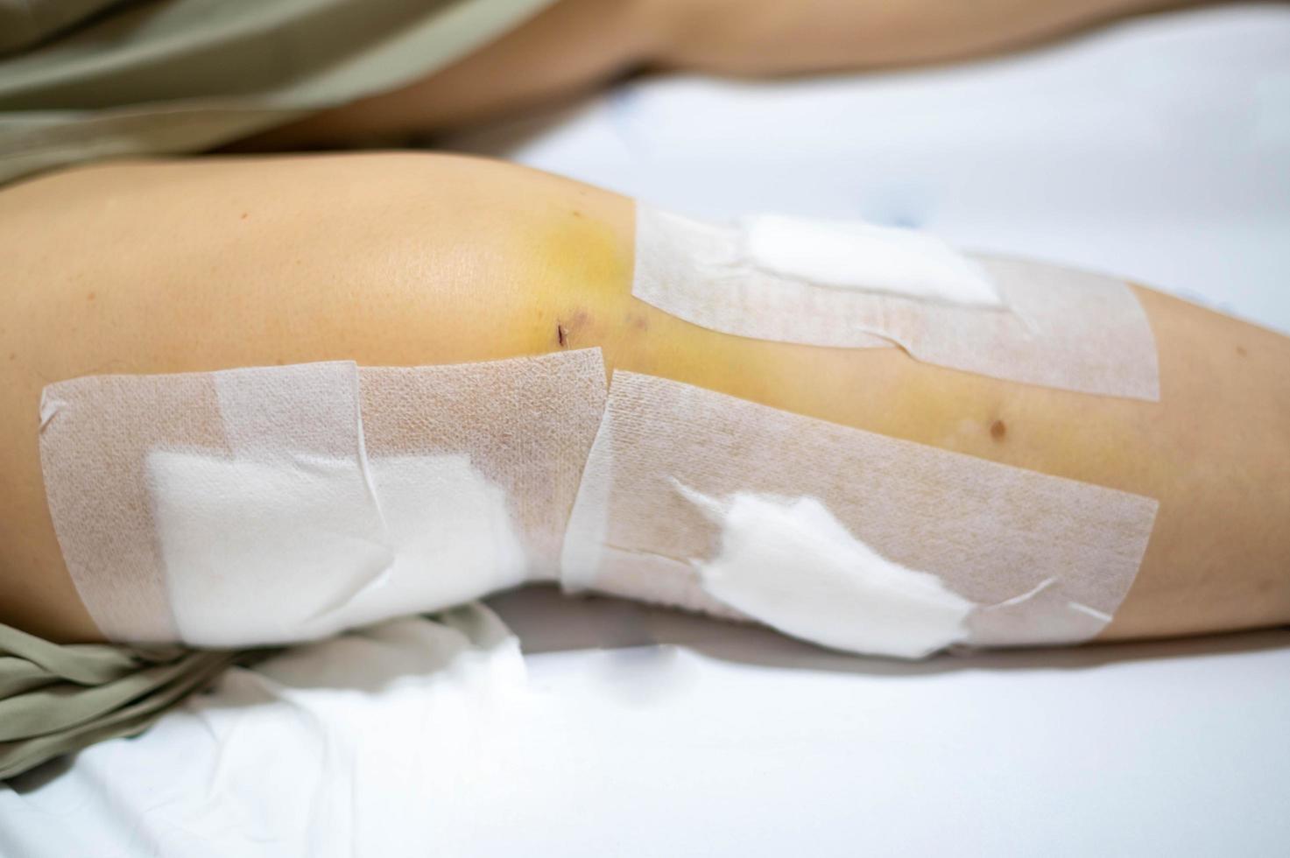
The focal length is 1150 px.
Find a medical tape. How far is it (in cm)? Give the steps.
Location: (842, 495)
Opposite edges: (583, 475), (1135, 563)
Size in pixels = sqrt((1135 - 583)**2 + (563 - 475)**2) = 559 px
Physical size ~ 19.0 cm
Distance from the camera = focal length * physical size / size in pixels = 1150 * 19.0 / 559 = 39.1 cm
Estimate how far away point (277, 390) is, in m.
0.36
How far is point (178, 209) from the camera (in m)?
0.40
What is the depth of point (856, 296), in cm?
40.2
